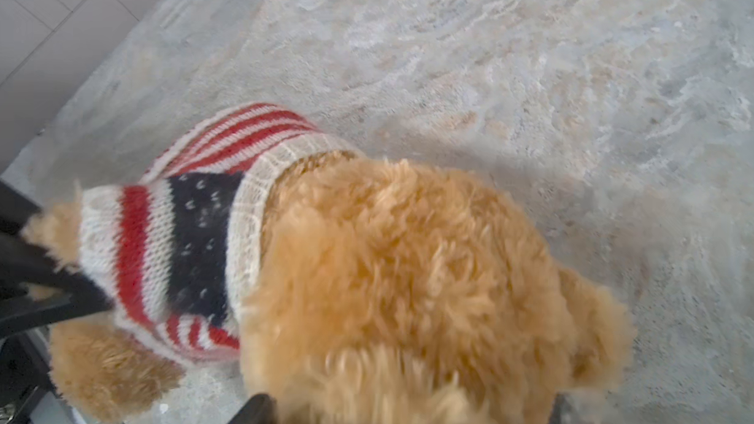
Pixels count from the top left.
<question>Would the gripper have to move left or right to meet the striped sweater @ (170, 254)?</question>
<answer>left</answer>
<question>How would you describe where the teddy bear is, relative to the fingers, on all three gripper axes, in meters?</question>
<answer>0.001 to the right, then 0.019 up, then 0.033 forward</answer>
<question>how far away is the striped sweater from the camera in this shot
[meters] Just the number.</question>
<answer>0.140</answer>
